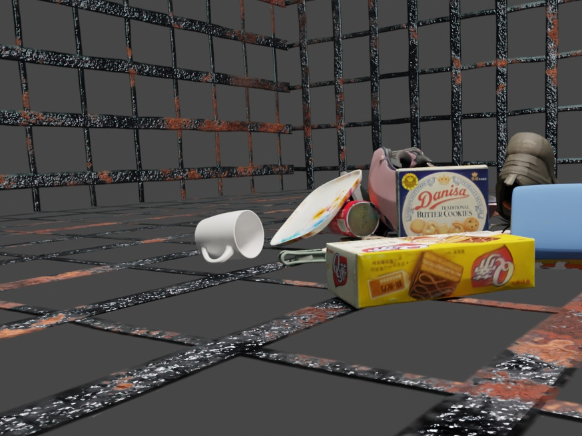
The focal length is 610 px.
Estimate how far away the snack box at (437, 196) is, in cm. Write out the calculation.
Opposite edges: (397, 200), (489, 200)
Actual size across the view: about 14.6 cm
Size in pixels = 489 - 397 = 92 px
Depth = focal length * actual size / size in pixels = 610 * 14.6 / 92 = 96.8 cm
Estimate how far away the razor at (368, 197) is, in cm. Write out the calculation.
Opposite edges: (371, 173), (371, 235)
Actual size across the view: about 12.6 cm
Size in pixels = 235 - 173 = 62 px
Depth = focal length * actual size / size in pixels = 610 * 12.6 / 62 = 124.0 cm
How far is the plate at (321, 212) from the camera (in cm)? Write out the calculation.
Opposite edges: (270, 244), (361, 170)
Actual size across the view: about 22.5 cm
Size in pixels = sqrt((361 - 270)^2 + (244 - 170)^2) = 117 px
Depth = focal length * actual size / size in pixels = 610 * 22.5 / 117 = 117.3 cm
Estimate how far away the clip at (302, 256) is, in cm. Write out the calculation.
Opposite edges: (279, 259), (325, 256)
Actual size across the view: about 7.4 cm
Size in pixels = sqrt((325 - 279)^2 + (259 - 256)^2) = 46 px
Depth = focal length * actual size / size in pixels = 610 * 7.4 / 46 = 98.1 cm
